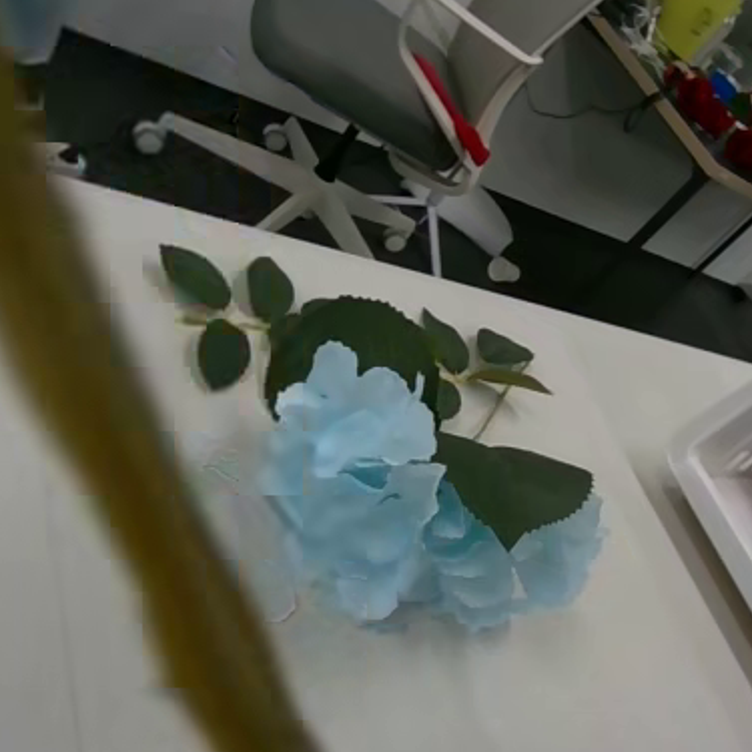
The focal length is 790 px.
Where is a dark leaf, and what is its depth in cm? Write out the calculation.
Pixel: (193, 277)
Endpoints: (162, 244), (226, 308)
Size in the image = sqrt((226 - 162)^2 + (308 - 244)^2) = 91 px
True size ≈ 4.7 cm
Depth = focal length * true size / size in the image = 790 * 4.7 / 91 = 40.8 cm
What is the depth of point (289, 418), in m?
0.364
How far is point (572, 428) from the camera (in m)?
0.595
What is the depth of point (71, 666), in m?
0.279
